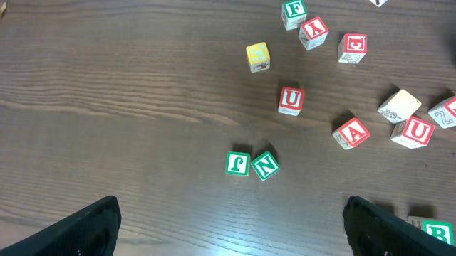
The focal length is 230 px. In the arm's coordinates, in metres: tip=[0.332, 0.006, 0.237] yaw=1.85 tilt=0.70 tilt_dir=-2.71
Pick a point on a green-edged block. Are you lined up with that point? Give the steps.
Green-edged block: at (265, 164)
Spot straight below the gripper: (249, 191)
Error right in the image ~ 0.023 m
Error up in the image ~ 0.035 m
Image right, in the arm's axes = (cos(yaw), sin(yaw)) = (cos(1.85), sin(1.85)) = (-0.276, 0.961)
Image up, in the arm's axes = (-sin(yaw), cos(yaw)) = (-0.961, -0.276)
Move = error right * image right + error up * image up = 0.023 * (-0.276, 0.961) + 0.035 * (-0.961, -0.276) = (-0.040, 0.012) m
New position = tip + move = (0.332, 0.006) + (-0.040, 0.012) = (0.292, 0.018) m
Distance to move = sqrt((-0.040)**2 + 0.012**2) = 0.042 m
Lined up (within 0.02 m)? 0.042 >= 0.02, so no
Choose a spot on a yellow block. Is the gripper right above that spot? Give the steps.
Yellow block: at (257, 50)
Spot straight below the gripper: (249, 191)
Error right in the image ~ 0.016 m
Error up in the image ~ 0.204 m
Image right, in the arm's axes = (cos(yaw), sin(yaw)) = (cos(1.85), sin(1.85)) = (-0.276, 0.961)
Image up, in the arm's axes = (-sin(yaw), cos(yaw)) = (-0.961, -0.276)
Move = error right * image right + error up * image up = 0.016 * (-0.276, 0.961) + 0.204 * (-0.961, -0.276) = (-0.200, -0.041) m
New position = tip + move = (0.332, 0.006) + (-0.200, -0.041) = (0.132, -0.035) m
Distance to move = sqrt((-0.200)**2 + (-0.041)**2) = 0.204 m
Lined up (within 0.02 m)? 0.204 >= 0.02, so no
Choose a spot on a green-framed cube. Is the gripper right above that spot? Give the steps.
Green-framed cube: at (295, 22)
Spot straight below the gripper: (249, 191)
Error right in the image ~ 0.075 m
Error up in the image ~ 0.255 m
Image right, in the arm's axes = (cos(yaw), sin(yaw)) = (cos(1.85), sin(1.85)) = (-0.276, 0.961)
Image up, in the arm's axes = (-sin(yaw), cos(yaw)) = (-0.961, -0.276)
Move = error right * image right + error up * image up = 0.075 * (-0.276, 0.961) + 0.255 * (-0.961, -0.276) = (-0.266, 0.002) m
New position = tip + move = (0.332, 0.006) + (-0.266, 0.002) = (0.066, 0.008) m
Distance to move = sqrt((-0.266)**2 + 0.002**2) = 0.266 m
Lined up (within 0.02 m)? 0.266 >= 0.02, so no
